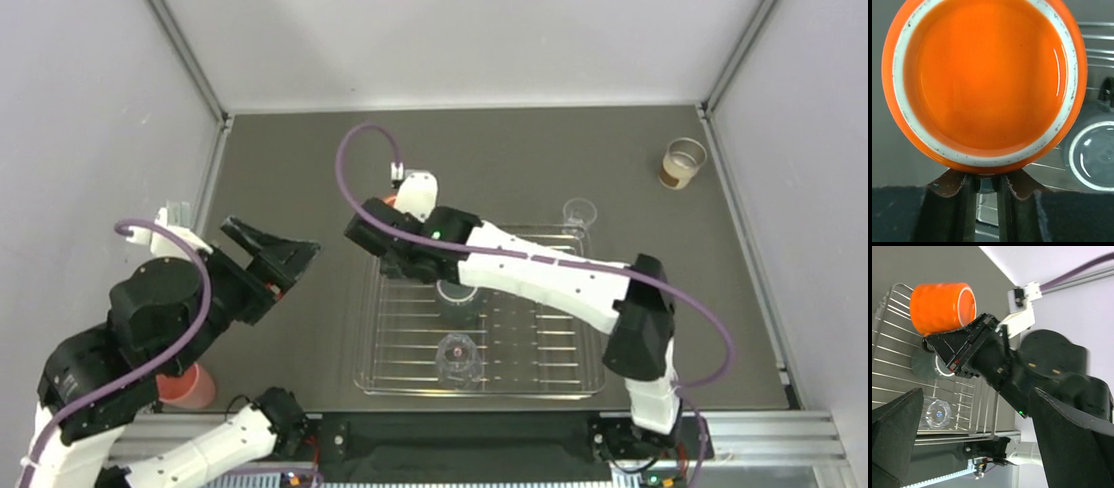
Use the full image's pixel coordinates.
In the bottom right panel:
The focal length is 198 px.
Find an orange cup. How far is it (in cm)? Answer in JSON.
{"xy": [942, 306], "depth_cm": 29.4}
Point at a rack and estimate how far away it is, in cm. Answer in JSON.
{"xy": [880, 372], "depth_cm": 44.9}
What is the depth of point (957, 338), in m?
0.300
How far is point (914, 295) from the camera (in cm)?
31.6
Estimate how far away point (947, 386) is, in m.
0.607
